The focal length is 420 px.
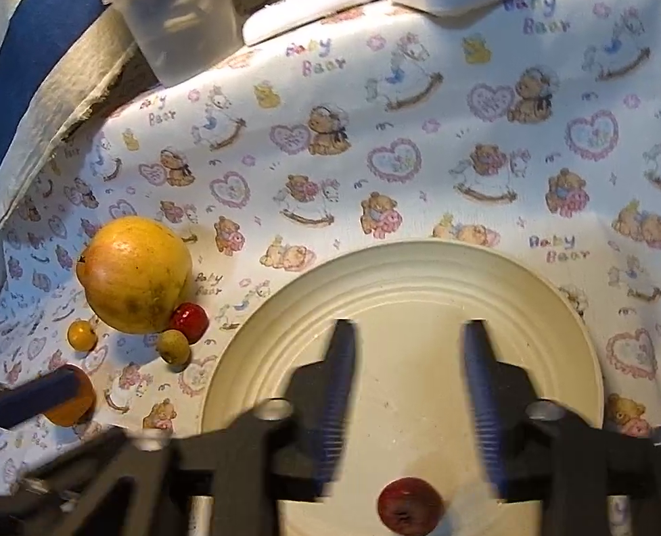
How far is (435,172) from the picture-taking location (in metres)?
0.264

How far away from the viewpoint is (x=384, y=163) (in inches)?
10.61

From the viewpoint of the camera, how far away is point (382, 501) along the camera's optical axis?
0.148 meters

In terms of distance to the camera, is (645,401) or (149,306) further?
(149,306)

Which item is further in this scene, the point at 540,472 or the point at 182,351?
the point at 182,351

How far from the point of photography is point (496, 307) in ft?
0.682

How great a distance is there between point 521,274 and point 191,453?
0.179 metres

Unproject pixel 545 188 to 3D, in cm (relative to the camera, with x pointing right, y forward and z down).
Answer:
(14.2, 24.7, -5.2)

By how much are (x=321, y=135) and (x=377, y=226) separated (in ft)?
0.253

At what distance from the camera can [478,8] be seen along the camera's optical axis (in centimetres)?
18.1

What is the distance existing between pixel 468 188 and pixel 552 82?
9.3cm

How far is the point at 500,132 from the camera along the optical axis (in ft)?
0.763

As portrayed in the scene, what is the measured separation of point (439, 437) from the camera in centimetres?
18.1

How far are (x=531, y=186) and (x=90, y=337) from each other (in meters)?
0.379

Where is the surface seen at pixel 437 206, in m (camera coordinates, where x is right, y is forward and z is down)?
(0.074, 0.279, -0.043)

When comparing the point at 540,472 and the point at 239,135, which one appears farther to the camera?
the point at 239,135

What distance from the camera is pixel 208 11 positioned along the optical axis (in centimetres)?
24.8
